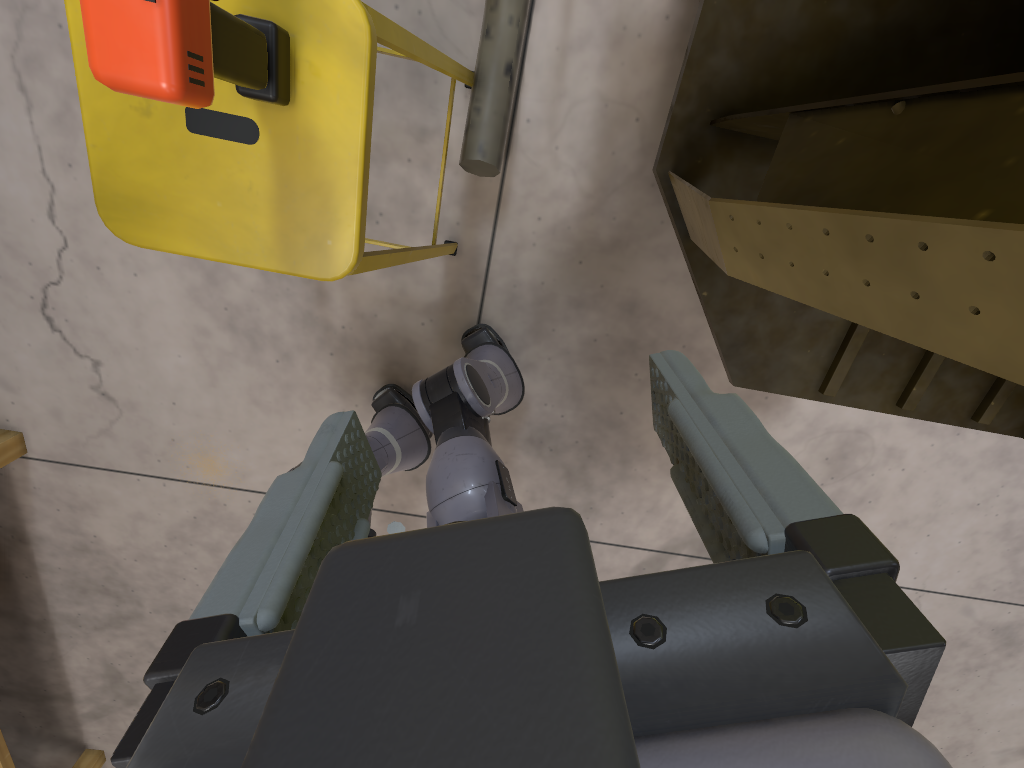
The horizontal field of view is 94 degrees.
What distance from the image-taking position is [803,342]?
862 mm

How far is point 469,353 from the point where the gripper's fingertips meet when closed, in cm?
100.8

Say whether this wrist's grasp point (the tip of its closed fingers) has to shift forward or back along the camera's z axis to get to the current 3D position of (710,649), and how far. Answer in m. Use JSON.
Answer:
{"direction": "back", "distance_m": 0.099}

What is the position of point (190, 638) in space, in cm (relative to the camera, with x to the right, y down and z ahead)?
(-5.8, 4.6, 8.6)

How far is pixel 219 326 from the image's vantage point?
1217 millimetres

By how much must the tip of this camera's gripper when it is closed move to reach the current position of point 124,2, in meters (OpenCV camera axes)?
(-0.220, -0.229, 0.113)

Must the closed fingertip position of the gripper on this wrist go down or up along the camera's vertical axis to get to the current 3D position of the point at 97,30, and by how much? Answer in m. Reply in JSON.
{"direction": "up", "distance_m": 0.217}

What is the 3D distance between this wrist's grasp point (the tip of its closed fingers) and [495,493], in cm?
48.4

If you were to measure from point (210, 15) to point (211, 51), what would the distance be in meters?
0.021

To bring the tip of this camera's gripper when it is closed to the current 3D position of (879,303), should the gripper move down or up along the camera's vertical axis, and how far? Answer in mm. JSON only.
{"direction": "up", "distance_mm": 64}

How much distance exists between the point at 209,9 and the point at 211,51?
0.023 m

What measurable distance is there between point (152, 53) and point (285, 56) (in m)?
0.177

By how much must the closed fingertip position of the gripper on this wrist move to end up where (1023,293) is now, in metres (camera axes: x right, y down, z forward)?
(0.242, -0.054, 0.065)

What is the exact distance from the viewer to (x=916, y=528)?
1493 millimetres

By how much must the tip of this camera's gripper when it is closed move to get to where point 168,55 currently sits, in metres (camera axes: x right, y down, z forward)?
(-0.204, -0.208, 0.126)

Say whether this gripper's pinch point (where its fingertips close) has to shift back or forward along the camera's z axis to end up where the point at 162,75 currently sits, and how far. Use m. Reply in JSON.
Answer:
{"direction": "forward", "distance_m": 0.129}

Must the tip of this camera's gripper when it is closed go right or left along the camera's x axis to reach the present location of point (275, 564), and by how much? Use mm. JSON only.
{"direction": "left", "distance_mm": 48}

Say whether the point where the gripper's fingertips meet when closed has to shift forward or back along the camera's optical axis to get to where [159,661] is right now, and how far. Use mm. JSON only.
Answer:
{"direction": "back", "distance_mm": 75}

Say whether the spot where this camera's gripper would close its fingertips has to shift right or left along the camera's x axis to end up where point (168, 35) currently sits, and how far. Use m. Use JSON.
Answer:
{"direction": "left", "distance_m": 0.201}

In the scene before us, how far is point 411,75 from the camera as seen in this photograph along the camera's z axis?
3.278ft
